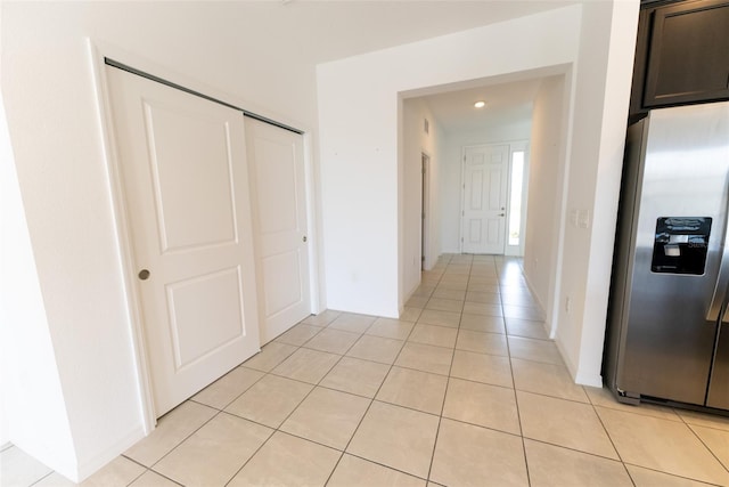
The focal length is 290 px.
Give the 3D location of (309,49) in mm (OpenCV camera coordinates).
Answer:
(-504, -1766, 2602)

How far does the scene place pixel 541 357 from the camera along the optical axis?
7.36 feet

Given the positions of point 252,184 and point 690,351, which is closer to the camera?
point 690,351

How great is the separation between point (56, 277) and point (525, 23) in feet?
10.8

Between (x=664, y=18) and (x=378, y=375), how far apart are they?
275cm

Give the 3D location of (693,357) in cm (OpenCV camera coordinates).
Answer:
(179, 62, 155)

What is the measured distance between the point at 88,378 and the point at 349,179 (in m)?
2.40

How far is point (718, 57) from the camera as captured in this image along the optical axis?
5.01 ft

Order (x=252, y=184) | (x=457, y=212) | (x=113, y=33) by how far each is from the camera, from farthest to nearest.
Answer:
(x=457, y=212) > (x=252, y=184) > (x=113, y=33)

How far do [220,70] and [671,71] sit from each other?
2.74 meters

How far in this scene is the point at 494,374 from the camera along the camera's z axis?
6.71 ft

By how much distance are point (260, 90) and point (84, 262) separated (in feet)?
5.59

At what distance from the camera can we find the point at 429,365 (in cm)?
218

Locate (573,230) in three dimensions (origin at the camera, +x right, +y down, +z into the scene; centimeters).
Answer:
(160, -10, 219)

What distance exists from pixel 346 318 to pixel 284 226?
3.89 ft

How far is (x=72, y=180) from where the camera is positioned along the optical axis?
1254mm

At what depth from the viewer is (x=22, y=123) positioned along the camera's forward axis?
3.64ft

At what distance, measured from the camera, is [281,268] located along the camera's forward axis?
8.89ft

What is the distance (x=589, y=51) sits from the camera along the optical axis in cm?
192

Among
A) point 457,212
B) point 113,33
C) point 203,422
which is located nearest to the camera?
point 113,33

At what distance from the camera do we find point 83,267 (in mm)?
1298

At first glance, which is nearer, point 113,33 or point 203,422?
point 113,33

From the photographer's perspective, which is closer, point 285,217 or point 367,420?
point 367,420
